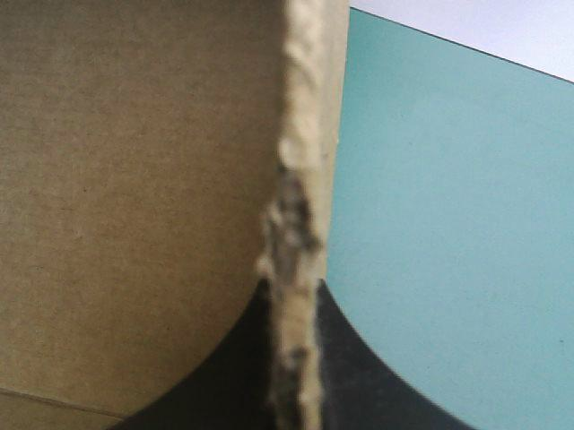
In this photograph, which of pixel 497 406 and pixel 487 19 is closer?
pixel 497 406

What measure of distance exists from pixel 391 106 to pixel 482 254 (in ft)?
0.470

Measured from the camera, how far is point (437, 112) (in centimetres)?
37.9

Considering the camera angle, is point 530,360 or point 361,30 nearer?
point 530,360

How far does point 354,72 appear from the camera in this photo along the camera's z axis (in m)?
0.399

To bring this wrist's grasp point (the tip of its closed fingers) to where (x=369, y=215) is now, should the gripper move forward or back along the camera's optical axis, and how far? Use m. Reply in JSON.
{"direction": "forward", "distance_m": 0.225}

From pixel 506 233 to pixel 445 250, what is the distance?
4.8 centimetres

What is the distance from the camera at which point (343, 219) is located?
0.347 meters

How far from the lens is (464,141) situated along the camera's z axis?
0.367 metres

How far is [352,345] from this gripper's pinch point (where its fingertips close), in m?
0.038

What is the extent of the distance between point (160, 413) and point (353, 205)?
29.8cm

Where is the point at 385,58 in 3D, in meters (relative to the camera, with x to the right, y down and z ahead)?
(0.090, -0.123, 0.404)

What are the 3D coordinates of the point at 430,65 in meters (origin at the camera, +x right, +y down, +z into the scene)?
(0.128, -0.115, 0.398)

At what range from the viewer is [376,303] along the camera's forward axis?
1.053ft

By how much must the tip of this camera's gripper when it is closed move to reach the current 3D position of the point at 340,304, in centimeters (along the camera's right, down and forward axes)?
(3.8, 4.8, 20.0)

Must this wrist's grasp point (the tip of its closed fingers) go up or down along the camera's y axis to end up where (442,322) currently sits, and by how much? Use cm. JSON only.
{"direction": "down", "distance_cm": 5.8}

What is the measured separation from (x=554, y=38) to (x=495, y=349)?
28.1 centimetres

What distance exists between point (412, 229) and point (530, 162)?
0.366ft

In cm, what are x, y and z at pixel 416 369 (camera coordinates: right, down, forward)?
(8.8, 11.9, 30.3)

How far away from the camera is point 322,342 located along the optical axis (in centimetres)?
8.7

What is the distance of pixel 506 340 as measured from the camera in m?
0.306

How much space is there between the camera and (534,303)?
314 mm

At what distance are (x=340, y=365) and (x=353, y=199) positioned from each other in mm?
280

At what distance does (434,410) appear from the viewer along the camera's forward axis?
0.065 m
